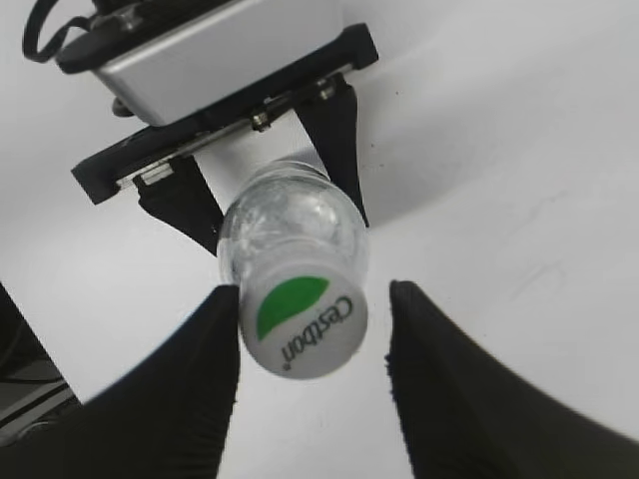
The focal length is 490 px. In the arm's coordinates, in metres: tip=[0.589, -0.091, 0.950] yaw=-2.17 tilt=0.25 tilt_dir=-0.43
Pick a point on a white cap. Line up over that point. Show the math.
White cap: at (302, 325)
Where the gripper would land: (317, 323)
Error right in the image: about -0.004 m
Error up in the image: about 0.002 m
Image right, in the arm's axes = (cos(yaw), sin(yaw)) = (cos(-2.17), sin(-2.17)) = (-0.564, -0.826)
Image up, in the arm's axes = (-sin(yaw), cos(yaw)) = (0.826, -0.564)
Move = error right * image right + error up * image up = -0.004 * (-0.564, -0.826) + 0.002 * (0.826, -0.564) = (0.004, 0.002) m
Target = tip + move = (0.589, -0.091) + (0.004, 0.002) = (0.593, -0.089) m
Distance to move = sqrt(0.004^2 + 0.002^2) = 0.004 m
Lined up before the move (within 0.02 m)? 0.004 < 0.02, so yes
